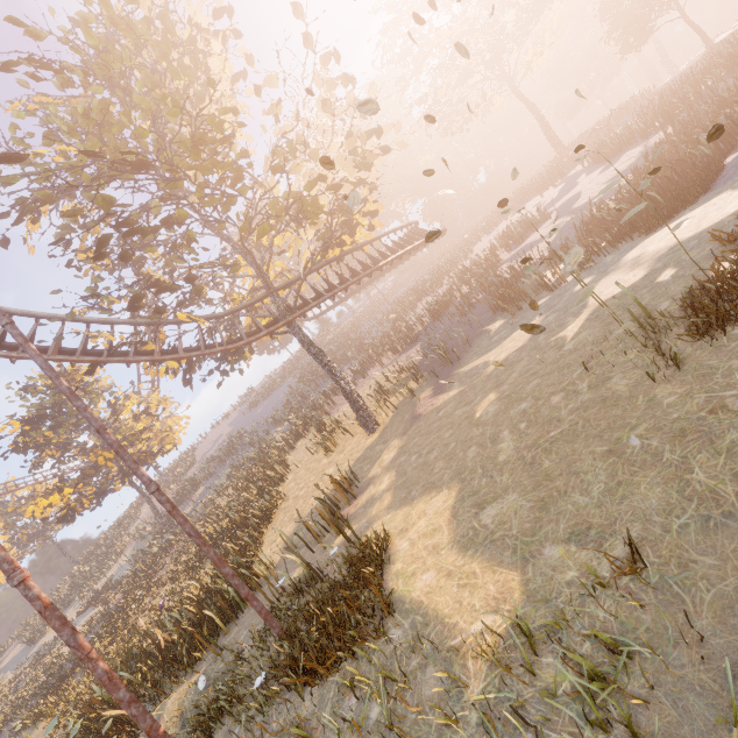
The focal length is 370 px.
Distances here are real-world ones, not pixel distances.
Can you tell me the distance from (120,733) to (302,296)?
52.7 feet

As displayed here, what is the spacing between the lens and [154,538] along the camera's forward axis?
109 feet

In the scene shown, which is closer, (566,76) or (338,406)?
(338,406)

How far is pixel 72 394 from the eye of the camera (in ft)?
22.1

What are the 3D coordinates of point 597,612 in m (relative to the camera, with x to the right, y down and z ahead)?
(2.12, 2.26, 3.45)

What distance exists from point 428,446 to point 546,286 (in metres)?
9.29

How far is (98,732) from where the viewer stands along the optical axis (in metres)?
9.76

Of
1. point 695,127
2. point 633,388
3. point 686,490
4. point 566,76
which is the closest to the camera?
point 686,490

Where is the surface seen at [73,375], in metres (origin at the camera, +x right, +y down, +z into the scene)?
(-21.12, 0.46, 26.75)

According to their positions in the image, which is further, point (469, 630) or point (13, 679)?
point (13, 679)

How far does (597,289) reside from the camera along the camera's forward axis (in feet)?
35.8

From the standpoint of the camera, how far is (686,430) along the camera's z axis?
4220 mm

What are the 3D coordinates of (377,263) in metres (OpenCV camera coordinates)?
(0.52, -6.12, 21.62)

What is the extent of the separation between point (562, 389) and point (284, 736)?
6.73m

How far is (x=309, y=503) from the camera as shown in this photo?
1589 cm

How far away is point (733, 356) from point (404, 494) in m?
6.59

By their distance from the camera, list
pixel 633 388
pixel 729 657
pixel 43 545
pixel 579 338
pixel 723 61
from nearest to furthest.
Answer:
pixel 729 657
pixel 633 388
pixel 579 338
pixel 723 61
pixel 43 545

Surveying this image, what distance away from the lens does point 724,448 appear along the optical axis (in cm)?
372

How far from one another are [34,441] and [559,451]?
112 ft

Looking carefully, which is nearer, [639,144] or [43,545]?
[639,144]

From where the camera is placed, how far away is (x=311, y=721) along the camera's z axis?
4657 millimetres

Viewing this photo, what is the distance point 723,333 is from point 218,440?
57230 mm

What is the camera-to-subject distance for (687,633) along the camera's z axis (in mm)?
2873
